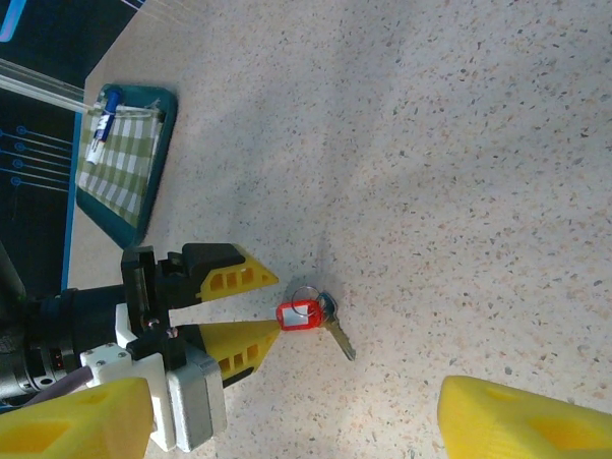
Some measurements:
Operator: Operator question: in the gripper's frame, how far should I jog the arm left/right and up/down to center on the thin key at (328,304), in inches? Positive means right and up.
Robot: (+1.1, -3.7)
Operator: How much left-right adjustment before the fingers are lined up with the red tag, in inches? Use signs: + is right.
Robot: +0.5
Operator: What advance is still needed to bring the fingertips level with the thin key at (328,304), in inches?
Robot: 6.9
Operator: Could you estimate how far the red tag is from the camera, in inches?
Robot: 11.4
